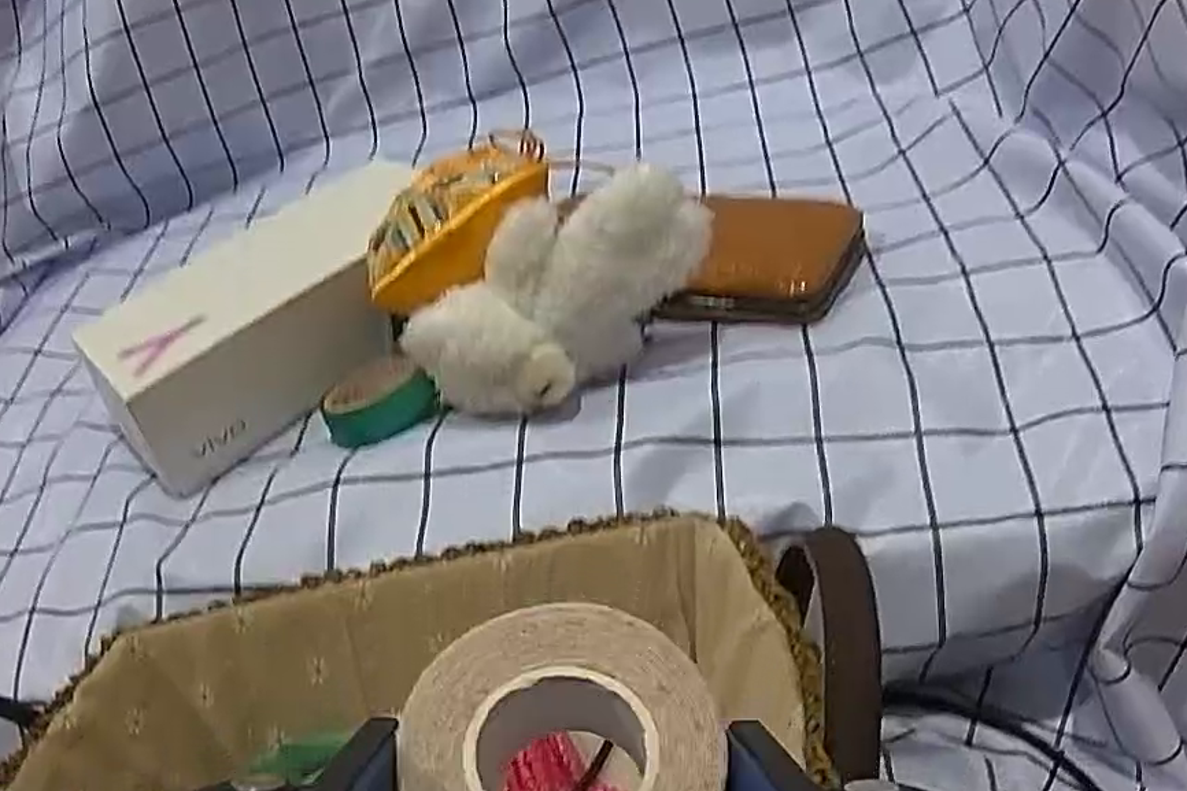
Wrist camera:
Q: First claim: the tape roll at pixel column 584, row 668 is closer to the camera than the white fluffy toy. Second claim: the white fluffy toy is closer to the camera than the tape roll. Which should be accepted, the first claim or the second claim?
A: the first claim
Q: If pixels are streamed from the bottom row upward, does the tape roll arrive before the white fluffy toy?
A: yes
